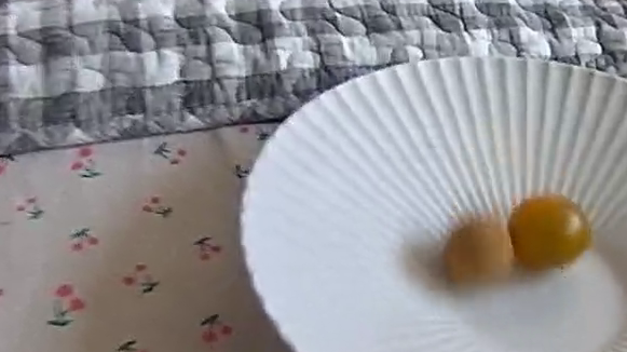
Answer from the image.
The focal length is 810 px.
Question: To put the yellow-green fruit at (548, 232) dead centre, is aiming the camera a bit more to the right the correct fix?
A) no B) yes
Answer: B

Question: Nudging the yellow-green fruit at (548, 232) so it sits further from the image's vertical centre line means moving it which way, left or right?
A) right B) left
Answer: A

